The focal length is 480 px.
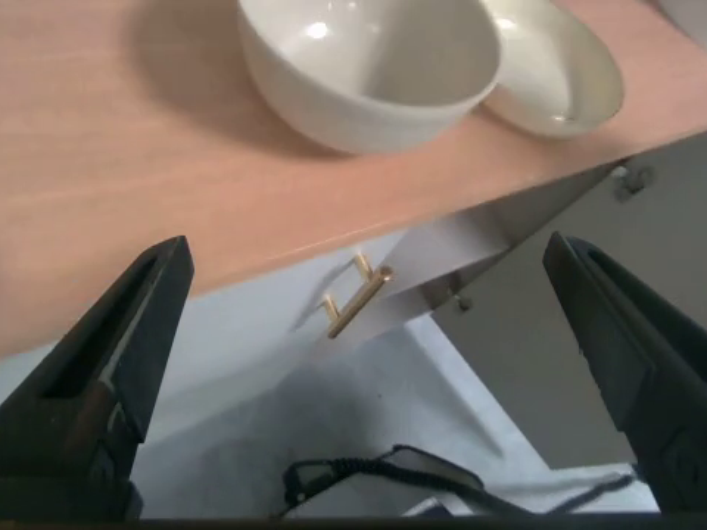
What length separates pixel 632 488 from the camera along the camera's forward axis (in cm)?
114.9

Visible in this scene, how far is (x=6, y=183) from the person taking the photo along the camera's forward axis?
7.41 inches

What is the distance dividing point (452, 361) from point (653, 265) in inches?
22.44

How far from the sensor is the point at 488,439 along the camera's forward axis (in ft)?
3.543

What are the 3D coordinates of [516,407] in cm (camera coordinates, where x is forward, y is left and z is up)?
(91.6, -30.9, -27.1)

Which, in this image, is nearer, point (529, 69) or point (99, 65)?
point (99, 65)

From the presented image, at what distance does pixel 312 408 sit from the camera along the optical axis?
0.950 m

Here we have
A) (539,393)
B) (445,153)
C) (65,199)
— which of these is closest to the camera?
(65,199)

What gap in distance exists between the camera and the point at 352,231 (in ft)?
0.776

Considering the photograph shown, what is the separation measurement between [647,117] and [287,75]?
333 mm

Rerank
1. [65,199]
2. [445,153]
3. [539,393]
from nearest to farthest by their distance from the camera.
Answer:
[65,199] → [445,153] → [539,393]

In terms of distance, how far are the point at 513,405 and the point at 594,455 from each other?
0.516ft

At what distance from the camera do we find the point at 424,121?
21.8cm

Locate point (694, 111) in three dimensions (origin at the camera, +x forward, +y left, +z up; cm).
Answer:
(43.5, -30.5, 13.8)

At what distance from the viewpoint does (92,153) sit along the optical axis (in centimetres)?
20.8

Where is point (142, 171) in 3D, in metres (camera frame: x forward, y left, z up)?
(0.213, 0.096, 0.043)

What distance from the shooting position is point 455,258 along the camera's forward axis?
73.1 cm

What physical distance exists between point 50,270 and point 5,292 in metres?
0.017

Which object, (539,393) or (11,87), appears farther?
(539,393)

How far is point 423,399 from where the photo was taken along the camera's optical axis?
104.9cm

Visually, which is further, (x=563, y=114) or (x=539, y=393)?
(x=539, y=393)

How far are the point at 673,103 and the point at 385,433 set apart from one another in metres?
0.777

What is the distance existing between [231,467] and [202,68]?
0.779m
